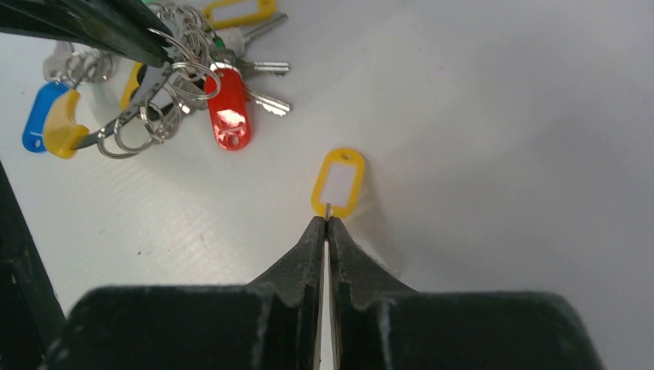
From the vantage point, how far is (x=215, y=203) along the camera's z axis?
19.1cm

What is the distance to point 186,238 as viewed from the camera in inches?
7.41

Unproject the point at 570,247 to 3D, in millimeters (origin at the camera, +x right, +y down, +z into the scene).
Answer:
(120, 31, 164)

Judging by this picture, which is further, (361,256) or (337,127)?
(337,127)

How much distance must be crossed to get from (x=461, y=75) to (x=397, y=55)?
39 millimetres

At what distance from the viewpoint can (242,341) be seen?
0.100ft

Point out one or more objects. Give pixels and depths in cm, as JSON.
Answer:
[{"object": "blue tag", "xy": [35, 116], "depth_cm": 20.6}, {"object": "loose yellow key tag", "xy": [338, 183], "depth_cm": 17.4}, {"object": "red tag", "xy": [230, 109], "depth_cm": 18.6}]

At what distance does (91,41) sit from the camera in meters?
0.12

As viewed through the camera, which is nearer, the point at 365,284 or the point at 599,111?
the point at 365,284

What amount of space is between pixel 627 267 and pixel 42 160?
0.34m

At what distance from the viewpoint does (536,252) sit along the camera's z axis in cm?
16.5

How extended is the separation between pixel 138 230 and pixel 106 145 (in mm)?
60

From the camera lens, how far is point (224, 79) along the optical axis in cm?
18.6

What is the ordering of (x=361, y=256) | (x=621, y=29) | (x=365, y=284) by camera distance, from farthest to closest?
(x=621, y=29), (x=361, y=256), (x=365, y=284)

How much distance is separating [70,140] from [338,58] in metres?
0.16

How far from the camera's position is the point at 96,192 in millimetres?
201

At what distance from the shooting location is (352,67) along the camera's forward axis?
199 mm

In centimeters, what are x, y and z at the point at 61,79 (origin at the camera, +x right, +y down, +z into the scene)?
(-17.7, -7.0, 21.6)
